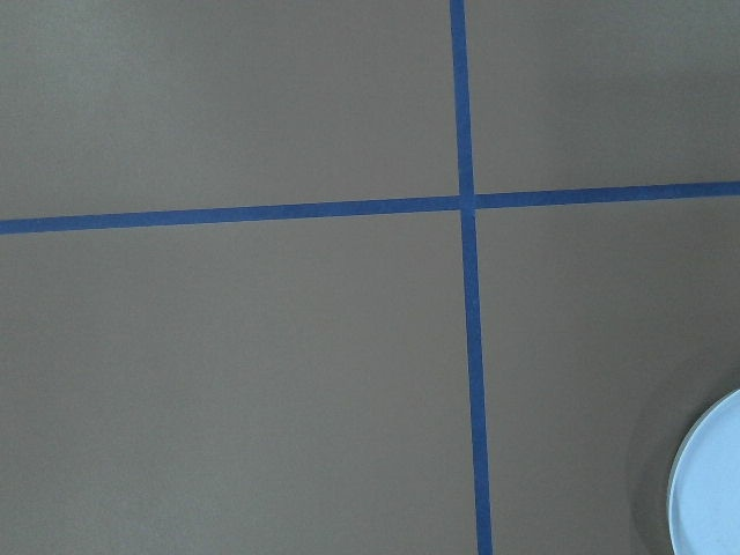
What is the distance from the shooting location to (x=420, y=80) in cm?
37.6

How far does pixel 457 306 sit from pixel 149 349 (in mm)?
218

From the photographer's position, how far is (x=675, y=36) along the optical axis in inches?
14.60

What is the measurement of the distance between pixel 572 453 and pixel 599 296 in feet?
0.36

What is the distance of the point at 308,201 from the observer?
37.7 cm

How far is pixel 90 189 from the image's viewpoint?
1.257 feet

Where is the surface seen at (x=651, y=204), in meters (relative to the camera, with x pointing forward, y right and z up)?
(0.371, 0.194, 0.053)

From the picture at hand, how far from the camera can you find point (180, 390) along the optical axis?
37.8 cm

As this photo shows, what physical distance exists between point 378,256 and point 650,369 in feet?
0.66

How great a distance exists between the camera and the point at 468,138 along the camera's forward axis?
37.5 centimetres

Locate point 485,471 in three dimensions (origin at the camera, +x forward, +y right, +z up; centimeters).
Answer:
(37.1, 7.9, -13.1)

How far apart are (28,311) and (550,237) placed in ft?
1.22

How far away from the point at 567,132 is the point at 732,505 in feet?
0.90

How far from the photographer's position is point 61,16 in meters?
0.39

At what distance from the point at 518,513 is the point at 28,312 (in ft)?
1.22

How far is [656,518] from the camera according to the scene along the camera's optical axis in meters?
0.37

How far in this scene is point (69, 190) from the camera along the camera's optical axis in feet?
1.26

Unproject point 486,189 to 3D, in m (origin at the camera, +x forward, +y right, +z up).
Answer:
(0.374, 0.080, 0.064)
